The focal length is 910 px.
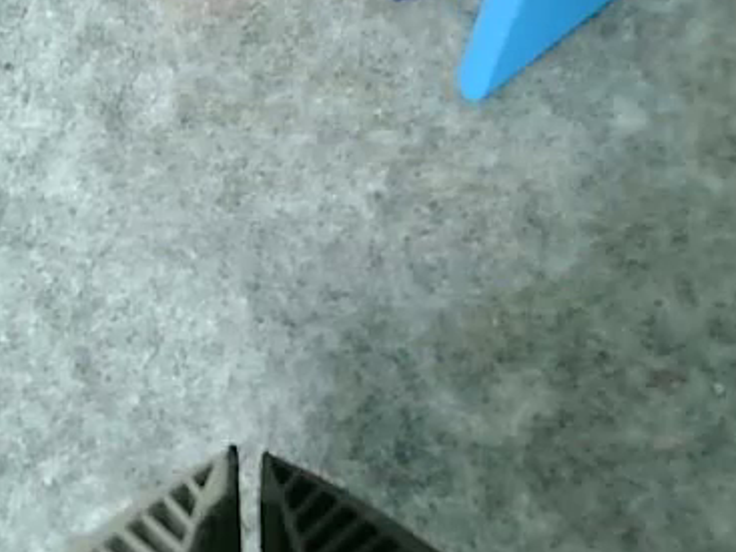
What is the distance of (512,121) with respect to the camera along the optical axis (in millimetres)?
131

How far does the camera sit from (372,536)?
103 mm

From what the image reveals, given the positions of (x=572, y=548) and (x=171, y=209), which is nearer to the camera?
(x=572, y=548)

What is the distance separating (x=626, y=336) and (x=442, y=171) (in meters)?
0.035

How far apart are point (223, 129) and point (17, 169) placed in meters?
0.041

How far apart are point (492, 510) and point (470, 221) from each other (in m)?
0.040

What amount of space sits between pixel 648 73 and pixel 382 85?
3.8cm

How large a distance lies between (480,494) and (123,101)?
0.288 ft

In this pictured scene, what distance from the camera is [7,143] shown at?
0.161 metres

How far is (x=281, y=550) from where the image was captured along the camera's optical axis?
0.107 m

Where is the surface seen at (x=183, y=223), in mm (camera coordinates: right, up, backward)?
(-30, 8, -146)

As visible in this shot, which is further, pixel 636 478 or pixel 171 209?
pixel 171 209

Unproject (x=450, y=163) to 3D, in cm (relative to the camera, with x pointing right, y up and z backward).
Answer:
(1.2, 1.6, -13.3)

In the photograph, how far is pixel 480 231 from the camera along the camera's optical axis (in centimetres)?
13.0

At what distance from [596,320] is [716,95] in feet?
0.109

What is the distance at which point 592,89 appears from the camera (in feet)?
0.422

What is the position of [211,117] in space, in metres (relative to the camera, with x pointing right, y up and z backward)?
(-0.025, 0.026, -0.148)

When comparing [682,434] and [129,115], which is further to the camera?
[129,115]

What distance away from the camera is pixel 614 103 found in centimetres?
12.7

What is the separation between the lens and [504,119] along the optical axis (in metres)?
0.132

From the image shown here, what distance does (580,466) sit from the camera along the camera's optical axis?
12.1cm
